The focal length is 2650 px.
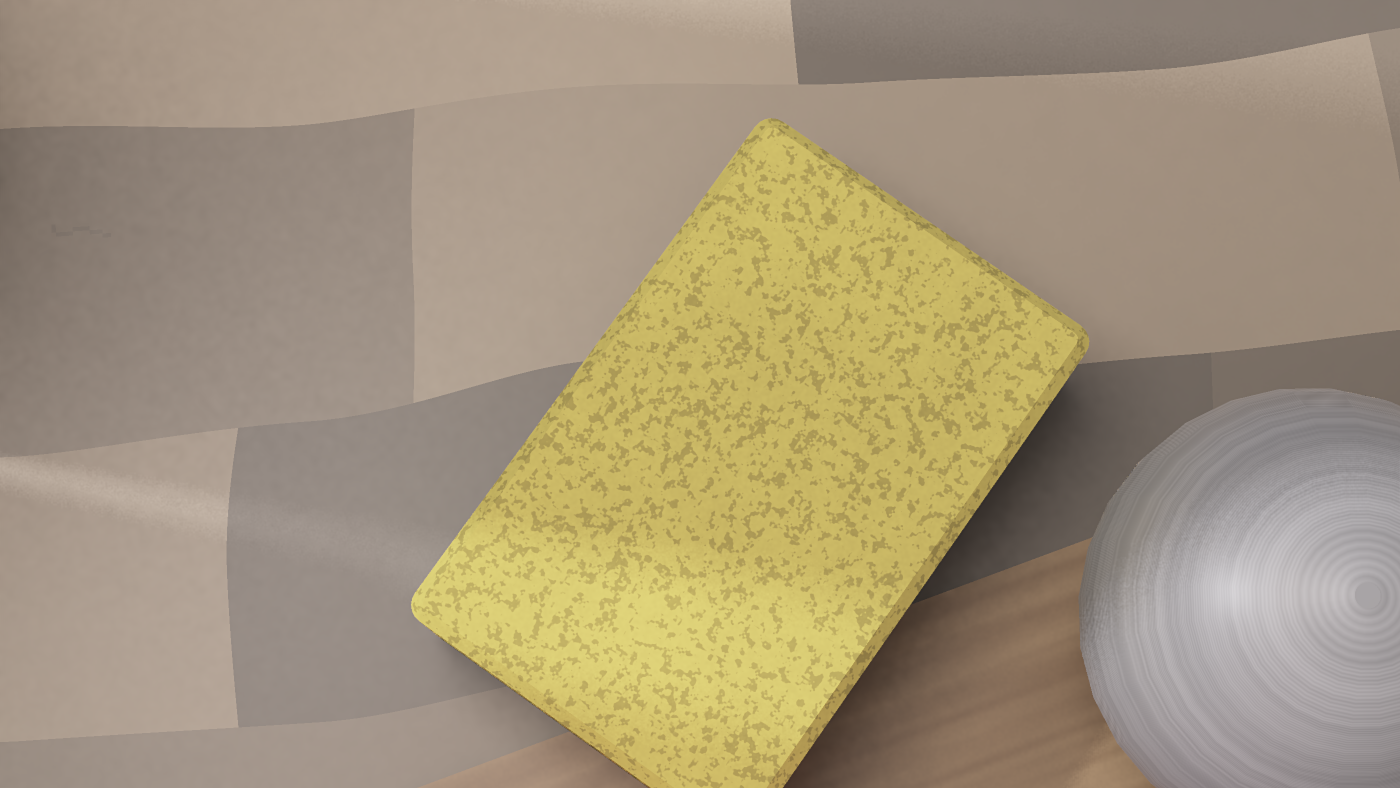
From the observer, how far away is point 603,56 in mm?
458

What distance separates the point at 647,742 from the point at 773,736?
0.02m

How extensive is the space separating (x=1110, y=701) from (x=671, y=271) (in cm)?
9.4

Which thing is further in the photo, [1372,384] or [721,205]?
[1372,384]

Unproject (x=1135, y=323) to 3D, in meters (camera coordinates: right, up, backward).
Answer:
(0.074, 0.012, -0.449)

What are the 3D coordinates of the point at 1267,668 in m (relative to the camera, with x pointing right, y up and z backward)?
(0.080, -0.039, -0.372)

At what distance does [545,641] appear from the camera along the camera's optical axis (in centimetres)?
40.1

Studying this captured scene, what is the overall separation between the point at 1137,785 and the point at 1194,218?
0.318ft

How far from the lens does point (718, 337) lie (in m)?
0.41

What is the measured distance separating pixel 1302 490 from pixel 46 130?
0.726 ft

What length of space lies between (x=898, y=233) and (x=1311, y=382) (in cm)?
8.4

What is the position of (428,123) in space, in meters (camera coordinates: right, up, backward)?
(-0.047, 0.047, -0.456)

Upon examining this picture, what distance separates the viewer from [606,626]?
401mm

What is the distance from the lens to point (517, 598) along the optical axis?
40.2 centimetres

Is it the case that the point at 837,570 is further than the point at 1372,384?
No

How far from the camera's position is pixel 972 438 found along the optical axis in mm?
406

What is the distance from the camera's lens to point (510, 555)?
403mm

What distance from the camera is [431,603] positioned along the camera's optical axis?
1.317 feet

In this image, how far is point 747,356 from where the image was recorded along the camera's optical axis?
1.338ft

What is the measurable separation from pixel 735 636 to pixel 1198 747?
7.1 centimetres
